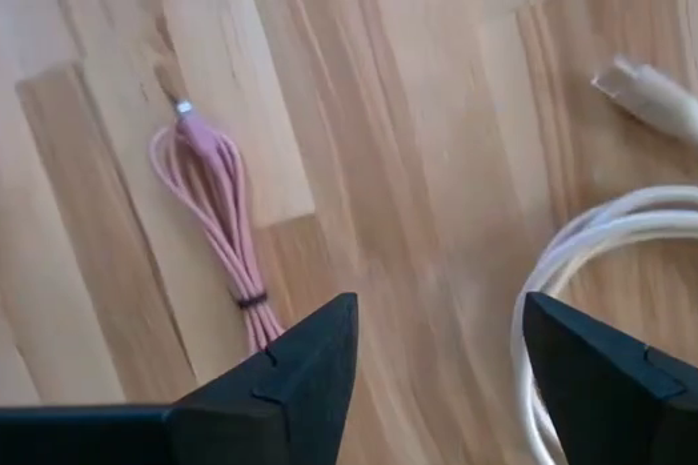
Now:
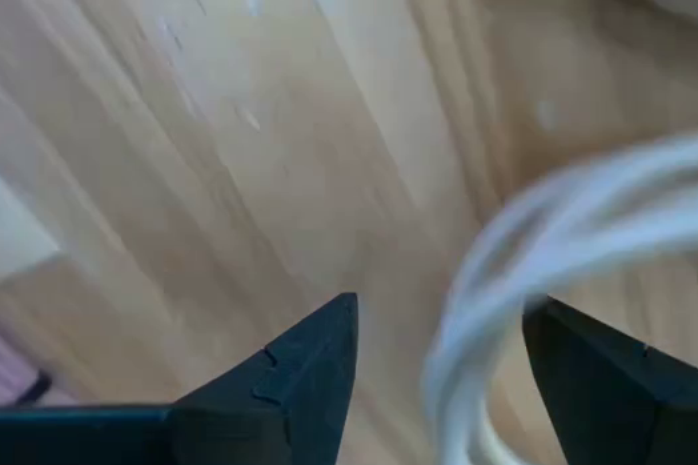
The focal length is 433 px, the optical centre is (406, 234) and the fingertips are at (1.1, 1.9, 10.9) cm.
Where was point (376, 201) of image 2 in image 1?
[499, 203]
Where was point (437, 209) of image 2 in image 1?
[532, 214]
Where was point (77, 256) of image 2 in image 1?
[321, 218]
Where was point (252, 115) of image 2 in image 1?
[446, 152]
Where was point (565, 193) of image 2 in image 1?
[595, 214]
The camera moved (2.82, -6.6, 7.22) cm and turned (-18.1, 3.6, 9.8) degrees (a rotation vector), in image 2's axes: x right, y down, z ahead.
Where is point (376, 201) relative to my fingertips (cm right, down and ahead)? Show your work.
Match in image 1: (499, 203)
Lens distortion: small
Corrected for the turn = (499, 203) rotated by (18.1, -3.6, -9.8) degrees = (458, 44)
Parallax in y = 44 - 201 = -157 px
Pixels from centre = 44 - 234 = -190 px
Depth = (focal length * move down - pixels from centre * move ahead) / parallax = (433 * (-6.6) - (-190) * 7.22) / (-157) = (-2857.8 - (-1371.8)) / (-157) = -1486 / (-157) = 9.5 cm
Right of the camera = (x - centre x) * depth / focal length = (376 - 406) * 9.5 / 433 = -0.7 cm
Down from the camera = (y - centre y) * depth / focal length = (201 - 234) * 9.5 / 433 = -0.7 cm
From the fingertips = (right, down, depth) - fingertips = (-0.7, -0.7, 9.5) - (1.1, 1.9, 10.9) = (-1.8, -2.6, -1.4) cm
Between the fingers? no
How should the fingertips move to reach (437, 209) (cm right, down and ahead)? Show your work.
Match in image 1: (532, 214)
Lens distortion: small
Corrected for the turn = (532, 214) rotated by (18.1, -3.6, -9.8) degrees = (493, 51)
Parallax in y = 51 - 209 = -158 px
Pixels from centre = 51 - 234 = -183 px
Depth = (focal length * move down - pixels from centre * move ahead) / parallax = (433 * (-6.6) - (-183) * 7.22) / (-158) = (-2857.8 - (-1321.26)) / (-158) = -1536.54 / (-158) = 9.7 cm
Right of the camera = (x - centre x) * depth / focal length = (437 - 406) * 9.7 / 433 = 0.7 cm
Down from the camera = (y - centre y) * depth / focal length = (209 - 234) * 9.7 / 433 = -0.6 cm
From the fingertips = (right, down, depth) - fingertips = (0.7, -0.6, 9.7) - (1.1, 1.9, 10.9) = (-0.4, -2.5, -1.2) cm
Between the fingers? no
